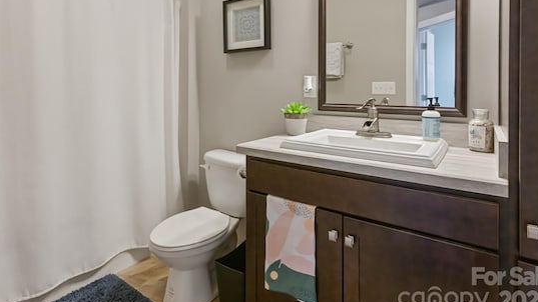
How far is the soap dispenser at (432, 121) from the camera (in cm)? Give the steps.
Edge pixels: (431, 96), (431, 140)
Actual span: about 18.1 cm
Apparent span = 140 - 96 = 44 px
Focal length: about 320 px
Depth = focal length * actual span / apparent span = 320 * 18.1 / 44 = 131.6 cm
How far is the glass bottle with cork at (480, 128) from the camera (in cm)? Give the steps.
Edge pixels: (480, 108), (480, 152)
Actual span: about 16.8 cm
Apparent span = 152 - 108 = 44 px
Depth = focal length * actual span / apparent span = 320 * 16.8 / 44 = 122.2 cm
